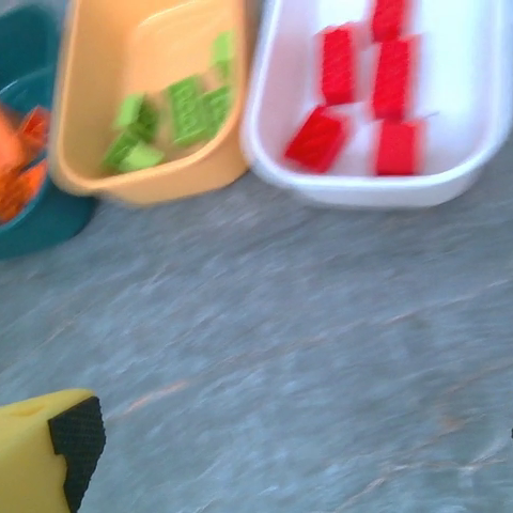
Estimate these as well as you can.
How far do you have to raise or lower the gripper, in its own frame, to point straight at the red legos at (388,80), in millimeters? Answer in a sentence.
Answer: For the arm to point straight at the red legos at (388,80), its up/down shift in the tool frame is 52mm up.
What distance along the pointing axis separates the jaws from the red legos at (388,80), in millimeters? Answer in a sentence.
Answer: Along the tool axis, the red legos at (388,80) sits beyond the tool tip by 269mm.
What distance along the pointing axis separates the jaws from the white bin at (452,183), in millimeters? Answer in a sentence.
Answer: Along the tool axis, the white bin at (452,183) sits beyond the tool tip by 166mm.
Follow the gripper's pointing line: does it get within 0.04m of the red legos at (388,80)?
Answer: No
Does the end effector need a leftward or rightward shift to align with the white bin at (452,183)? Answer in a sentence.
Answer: The white bin at (452,183) lies to the gripper's right.
